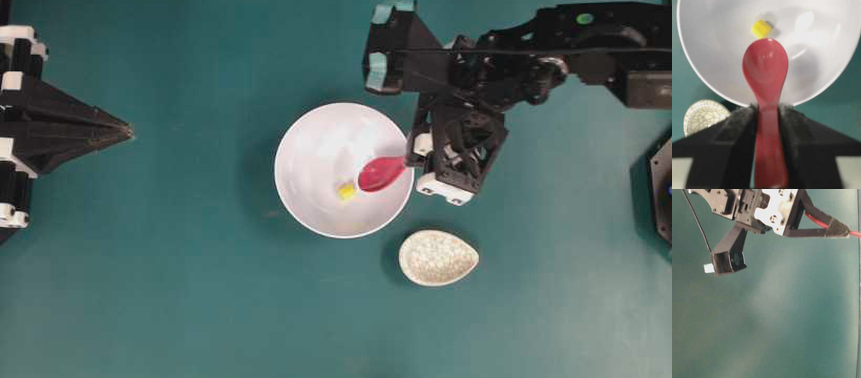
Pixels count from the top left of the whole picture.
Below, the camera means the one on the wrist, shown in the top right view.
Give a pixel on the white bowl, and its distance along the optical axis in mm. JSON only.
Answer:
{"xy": [715, 73], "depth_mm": 230}

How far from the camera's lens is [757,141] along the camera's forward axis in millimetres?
128

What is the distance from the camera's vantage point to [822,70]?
0.209 m

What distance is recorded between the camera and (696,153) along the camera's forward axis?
0.264 ft

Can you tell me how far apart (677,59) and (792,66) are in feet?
0.425

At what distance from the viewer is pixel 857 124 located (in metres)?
0.261

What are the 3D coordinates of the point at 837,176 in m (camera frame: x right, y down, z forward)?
(0.020, 0.023, 0.073)

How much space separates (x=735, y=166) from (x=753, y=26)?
0.169 metres

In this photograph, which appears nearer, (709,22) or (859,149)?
(859,149)

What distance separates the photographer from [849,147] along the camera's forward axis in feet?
0.274

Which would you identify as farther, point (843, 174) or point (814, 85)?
point (814, 85)

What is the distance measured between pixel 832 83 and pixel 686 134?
0.159 m

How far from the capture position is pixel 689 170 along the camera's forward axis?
0.071 metres

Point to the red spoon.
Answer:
[766, 73]

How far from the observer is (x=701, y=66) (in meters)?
0.225

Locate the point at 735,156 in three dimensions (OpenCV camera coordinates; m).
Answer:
(-0.010, 0.020, 0.085)

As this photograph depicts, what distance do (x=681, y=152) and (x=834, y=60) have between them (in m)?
0.150

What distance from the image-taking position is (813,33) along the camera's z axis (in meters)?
0.233

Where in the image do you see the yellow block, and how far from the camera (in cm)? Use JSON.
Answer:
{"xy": [761, 28], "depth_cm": 23.4}

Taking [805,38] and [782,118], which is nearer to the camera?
[782,118]
